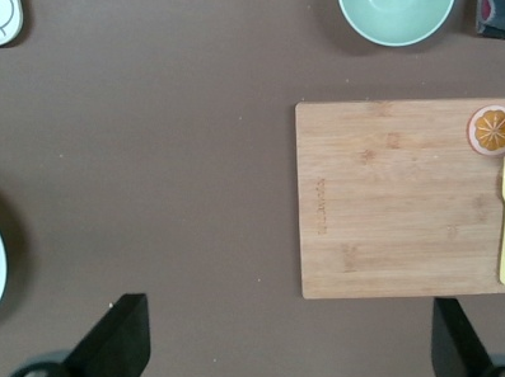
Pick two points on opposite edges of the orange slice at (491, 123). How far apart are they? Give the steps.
Actual span ≈ 5.6 cm
Endpoints: (485, 154), (495, 106)
Apparent span = √((495 - 485)² + (154 - 106)²) = 49 px
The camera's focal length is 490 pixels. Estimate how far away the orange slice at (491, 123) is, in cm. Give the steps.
Depth = focal length · actual span / apparent span = 490 · 5.6 / 49 = 56.0 cm
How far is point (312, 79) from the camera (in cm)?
56.1
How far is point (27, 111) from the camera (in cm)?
56.7
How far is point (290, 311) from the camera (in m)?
0.611
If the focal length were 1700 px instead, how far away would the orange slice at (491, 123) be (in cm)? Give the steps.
Depth = focal length · actual span / apparent span = 1700 · 5.6 / 49 = 194.3 cm
